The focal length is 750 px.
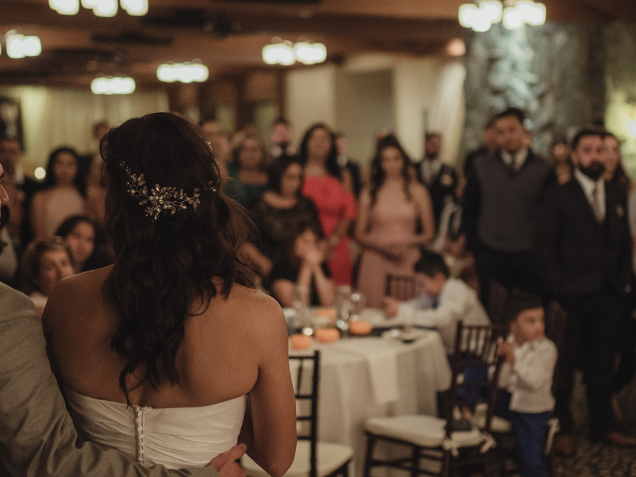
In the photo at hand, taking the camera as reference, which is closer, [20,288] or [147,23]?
[20,288]

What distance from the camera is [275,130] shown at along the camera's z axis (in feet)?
22.9

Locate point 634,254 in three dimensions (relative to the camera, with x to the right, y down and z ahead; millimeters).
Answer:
(1829, 94, 4308)

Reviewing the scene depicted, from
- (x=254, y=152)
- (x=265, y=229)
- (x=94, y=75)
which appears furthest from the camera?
(x=94, y=75)

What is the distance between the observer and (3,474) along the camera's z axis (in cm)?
133

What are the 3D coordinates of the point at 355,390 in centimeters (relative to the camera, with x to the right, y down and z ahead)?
(16, 64, 319)

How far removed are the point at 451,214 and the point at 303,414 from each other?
3942 millimetres

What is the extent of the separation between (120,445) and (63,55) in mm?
11234

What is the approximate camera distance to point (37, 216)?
5.10m

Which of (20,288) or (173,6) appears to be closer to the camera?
(20,288)

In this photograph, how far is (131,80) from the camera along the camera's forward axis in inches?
534

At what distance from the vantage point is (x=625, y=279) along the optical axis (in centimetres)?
402

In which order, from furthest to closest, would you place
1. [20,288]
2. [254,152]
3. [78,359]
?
[254,152] > [20,288] > [78,359]

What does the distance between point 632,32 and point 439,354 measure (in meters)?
6.49

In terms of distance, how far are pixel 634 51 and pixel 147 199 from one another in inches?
332

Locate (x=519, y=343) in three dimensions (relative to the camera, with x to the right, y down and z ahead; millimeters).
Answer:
(879, 459, 3272)

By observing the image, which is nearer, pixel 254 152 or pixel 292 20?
pixel 254 152

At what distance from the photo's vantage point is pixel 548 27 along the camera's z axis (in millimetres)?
8412

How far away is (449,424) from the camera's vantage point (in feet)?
9.61

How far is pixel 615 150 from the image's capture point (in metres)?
4.20

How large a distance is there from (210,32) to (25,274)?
16.3 ft

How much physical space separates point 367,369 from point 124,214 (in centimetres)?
203

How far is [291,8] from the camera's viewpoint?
7.13 metres
